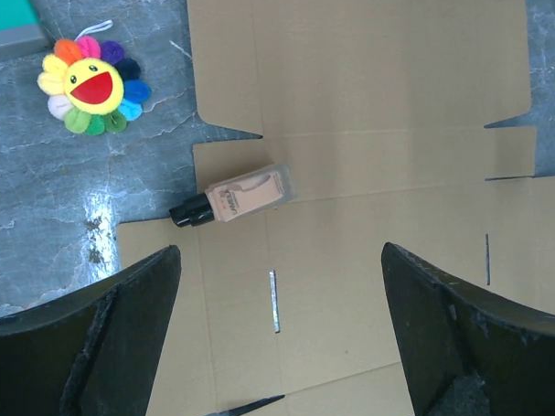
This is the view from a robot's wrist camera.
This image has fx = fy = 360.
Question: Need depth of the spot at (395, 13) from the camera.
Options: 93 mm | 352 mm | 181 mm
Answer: 352 mm

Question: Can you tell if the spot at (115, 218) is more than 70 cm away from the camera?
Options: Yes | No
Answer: No

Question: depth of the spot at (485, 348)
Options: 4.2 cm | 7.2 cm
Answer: 7.2 cm

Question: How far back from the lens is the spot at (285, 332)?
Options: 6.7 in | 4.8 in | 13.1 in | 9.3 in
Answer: 13.1 in

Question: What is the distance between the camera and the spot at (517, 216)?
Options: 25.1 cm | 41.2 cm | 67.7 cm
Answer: 41.2 cm

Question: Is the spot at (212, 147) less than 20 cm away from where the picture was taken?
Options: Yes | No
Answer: No

